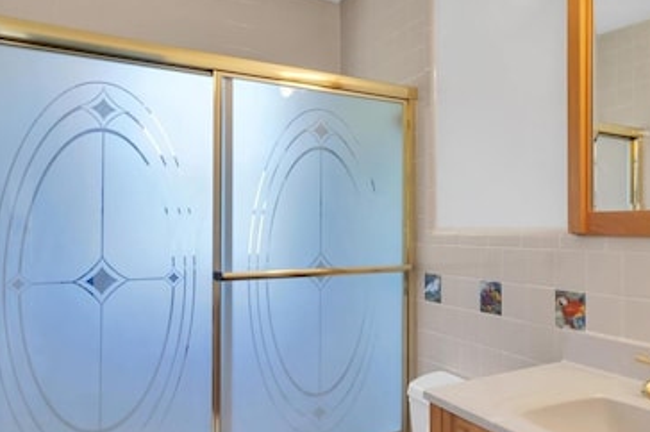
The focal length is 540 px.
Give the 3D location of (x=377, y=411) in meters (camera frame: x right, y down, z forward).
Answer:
(0.23, 0.80, 2.16)

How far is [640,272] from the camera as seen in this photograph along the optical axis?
122cm

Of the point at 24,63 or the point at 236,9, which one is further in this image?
the point at 236,9

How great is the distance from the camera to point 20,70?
1693 millimetres

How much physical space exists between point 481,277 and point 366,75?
124cm

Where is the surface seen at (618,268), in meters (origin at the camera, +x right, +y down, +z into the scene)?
(0.76, 0.14, 1.27)

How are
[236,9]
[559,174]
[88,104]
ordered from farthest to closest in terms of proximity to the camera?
1. [236,9]
2. [88,104]
3. [559,174]

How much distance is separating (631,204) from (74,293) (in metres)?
1.60

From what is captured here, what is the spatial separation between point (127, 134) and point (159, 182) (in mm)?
172

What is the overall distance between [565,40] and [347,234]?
3.51 ft

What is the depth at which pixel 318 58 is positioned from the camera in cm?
282

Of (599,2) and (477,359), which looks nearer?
(599,2)

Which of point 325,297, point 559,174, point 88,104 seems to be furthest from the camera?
point 325,297

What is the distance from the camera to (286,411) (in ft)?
6.60

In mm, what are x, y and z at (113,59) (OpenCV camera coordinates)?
(-628, -478, 1803)

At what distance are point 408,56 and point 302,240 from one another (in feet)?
2.96

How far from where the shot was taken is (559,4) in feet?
4.84

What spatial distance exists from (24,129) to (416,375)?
159cm

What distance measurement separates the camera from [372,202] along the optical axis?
2.16m

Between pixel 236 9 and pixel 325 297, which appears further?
pixel 236 9

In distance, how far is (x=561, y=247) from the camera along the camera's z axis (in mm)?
1450

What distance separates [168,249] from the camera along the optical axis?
1.85m

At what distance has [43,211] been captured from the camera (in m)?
1.71
